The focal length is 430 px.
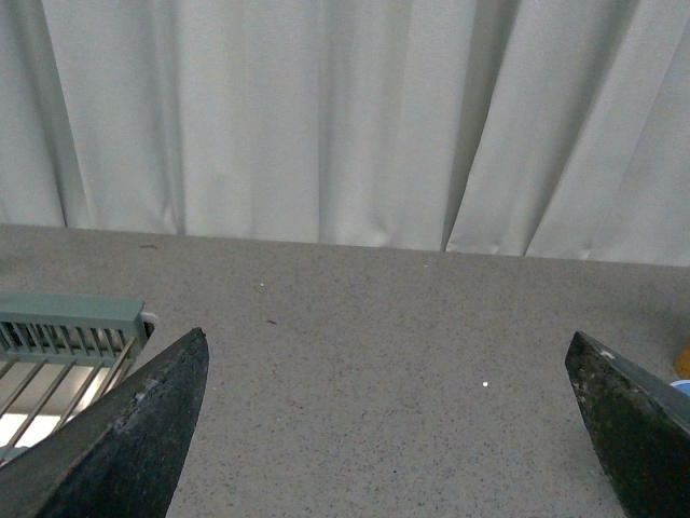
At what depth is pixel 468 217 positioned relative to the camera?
62.3cm

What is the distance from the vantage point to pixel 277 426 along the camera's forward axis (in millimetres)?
393

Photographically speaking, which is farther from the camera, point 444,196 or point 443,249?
point 443,249

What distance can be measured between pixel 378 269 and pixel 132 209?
377 millimetres

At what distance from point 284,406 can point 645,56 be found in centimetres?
55.4

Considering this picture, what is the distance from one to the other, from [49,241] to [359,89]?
0.495 meters

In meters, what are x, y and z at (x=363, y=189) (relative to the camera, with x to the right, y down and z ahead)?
(0.027, -0.108, 0.610)

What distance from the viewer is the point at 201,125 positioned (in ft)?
1.844

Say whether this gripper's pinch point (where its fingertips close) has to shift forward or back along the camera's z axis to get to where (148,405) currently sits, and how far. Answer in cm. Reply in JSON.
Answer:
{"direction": "back", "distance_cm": 2.8}

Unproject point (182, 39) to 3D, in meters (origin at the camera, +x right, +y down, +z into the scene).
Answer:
(-0.192, -0.269, 0.507)

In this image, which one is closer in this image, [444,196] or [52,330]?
[52,330]

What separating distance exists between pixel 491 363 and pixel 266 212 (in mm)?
365

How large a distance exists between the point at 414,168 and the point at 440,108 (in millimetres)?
85

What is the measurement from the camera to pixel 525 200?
2.051 feet

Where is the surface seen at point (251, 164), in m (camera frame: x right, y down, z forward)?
(-0.126, -0.138, 0.586)

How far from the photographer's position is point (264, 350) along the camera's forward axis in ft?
1.545

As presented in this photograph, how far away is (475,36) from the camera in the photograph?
50.1cm

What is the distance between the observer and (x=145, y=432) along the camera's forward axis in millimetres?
73

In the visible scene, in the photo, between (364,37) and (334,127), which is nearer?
(364,37)

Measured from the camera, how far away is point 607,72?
0.501m

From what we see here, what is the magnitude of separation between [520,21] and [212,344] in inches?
19.40

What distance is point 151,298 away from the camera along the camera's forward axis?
53.4 centimetres

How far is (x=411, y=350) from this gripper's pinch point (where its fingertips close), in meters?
0.396

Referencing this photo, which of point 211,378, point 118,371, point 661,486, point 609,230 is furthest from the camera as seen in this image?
point 609,230

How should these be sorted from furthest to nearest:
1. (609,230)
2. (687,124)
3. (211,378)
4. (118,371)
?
(609,230)
(687,124)
(118,371)
(211,378)

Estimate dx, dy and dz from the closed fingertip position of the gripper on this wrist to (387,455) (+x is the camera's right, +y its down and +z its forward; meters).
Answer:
(0.027, 0.148, 0.274)

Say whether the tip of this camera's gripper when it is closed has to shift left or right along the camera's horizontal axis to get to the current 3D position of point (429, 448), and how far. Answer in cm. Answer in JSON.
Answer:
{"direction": "right", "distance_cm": 6.6}
